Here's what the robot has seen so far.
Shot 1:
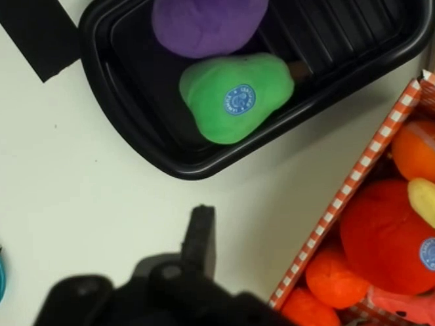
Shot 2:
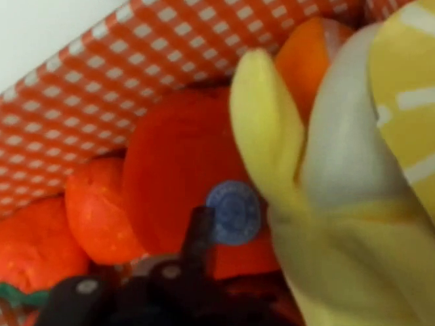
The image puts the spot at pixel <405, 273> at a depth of 12.2cm.
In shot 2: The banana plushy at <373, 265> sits 12.7cm from the camera.
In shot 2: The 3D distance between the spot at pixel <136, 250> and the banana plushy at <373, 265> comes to 13.7cm.
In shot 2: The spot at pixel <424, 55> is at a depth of 11.8cm.
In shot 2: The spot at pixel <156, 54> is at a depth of 18.1cm.
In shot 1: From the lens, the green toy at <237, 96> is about 32.6cm away.
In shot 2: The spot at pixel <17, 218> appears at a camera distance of 25.2cm.
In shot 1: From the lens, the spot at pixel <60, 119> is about 40.6cm away.
